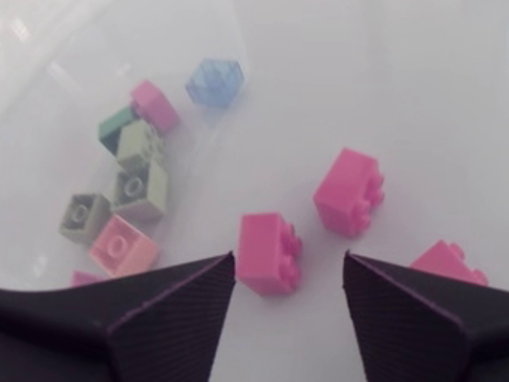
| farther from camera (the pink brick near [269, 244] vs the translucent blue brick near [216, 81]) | the translucent blue brick |
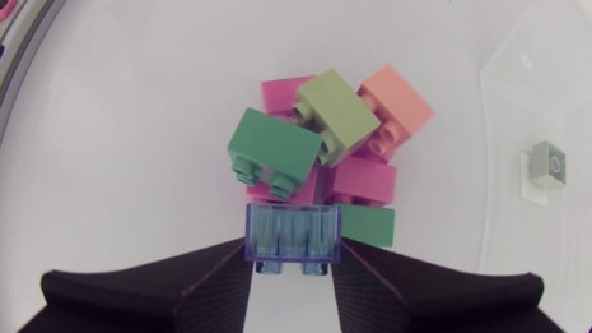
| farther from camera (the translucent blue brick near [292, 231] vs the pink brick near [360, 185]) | the pink brick |
